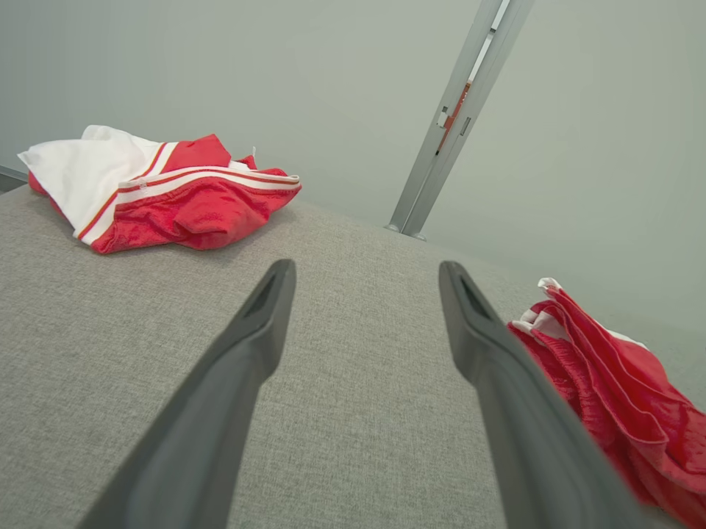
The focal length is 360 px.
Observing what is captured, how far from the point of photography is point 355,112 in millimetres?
675

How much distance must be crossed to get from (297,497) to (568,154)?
2.458 feet

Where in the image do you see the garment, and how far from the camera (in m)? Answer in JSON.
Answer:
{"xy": [621, 397], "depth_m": 0.223}

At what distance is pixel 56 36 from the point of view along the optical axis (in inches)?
25.05

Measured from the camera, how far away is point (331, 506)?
0.182m

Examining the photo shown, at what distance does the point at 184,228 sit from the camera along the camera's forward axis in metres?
0.284

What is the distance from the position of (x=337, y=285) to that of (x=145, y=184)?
0.174 metres

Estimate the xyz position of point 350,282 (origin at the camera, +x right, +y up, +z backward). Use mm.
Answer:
(-2, -16, -329)

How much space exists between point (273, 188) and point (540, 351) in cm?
27.5

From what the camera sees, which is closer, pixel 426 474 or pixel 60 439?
pixel 60 439

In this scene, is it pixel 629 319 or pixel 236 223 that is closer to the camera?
pixel 236 223

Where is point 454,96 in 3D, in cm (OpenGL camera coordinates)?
(18.8, 31.1, -64.8)

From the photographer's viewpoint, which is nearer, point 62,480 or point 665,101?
point 62,480

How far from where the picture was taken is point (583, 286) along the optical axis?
2.712 feet

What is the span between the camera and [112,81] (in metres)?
0.674

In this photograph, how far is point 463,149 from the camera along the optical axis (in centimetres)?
69.5

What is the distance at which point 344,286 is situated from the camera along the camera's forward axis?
321 mm

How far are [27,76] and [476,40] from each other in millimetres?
869
